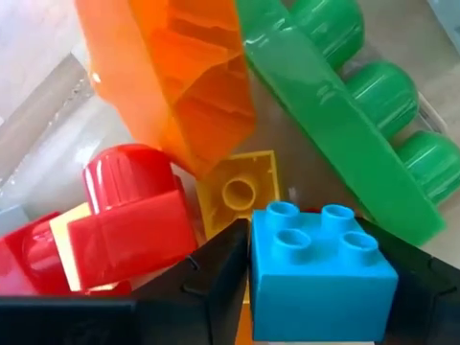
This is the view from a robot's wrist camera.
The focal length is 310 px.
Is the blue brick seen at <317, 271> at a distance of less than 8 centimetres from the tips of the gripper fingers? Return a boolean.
True
